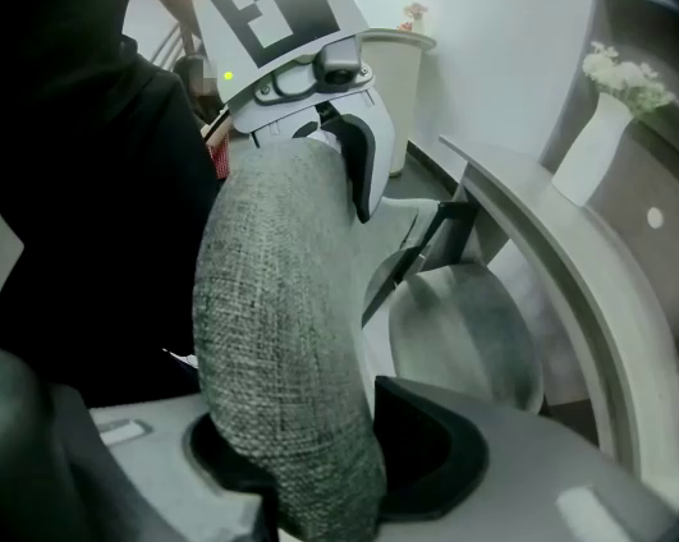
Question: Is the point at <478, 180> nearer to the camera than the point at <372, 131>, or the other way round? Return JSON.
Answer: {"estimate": "point at <372, 131>"}

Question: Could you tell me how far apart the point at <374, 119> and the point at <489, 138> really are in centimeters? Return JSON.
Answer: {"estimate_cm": 97.2}

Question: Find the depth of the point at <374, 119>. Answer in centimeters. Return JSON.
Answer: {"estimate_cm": 13.1}

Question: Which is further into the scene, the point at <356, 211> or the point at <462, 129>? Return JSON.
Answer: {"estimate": "point at <462, 129>"}

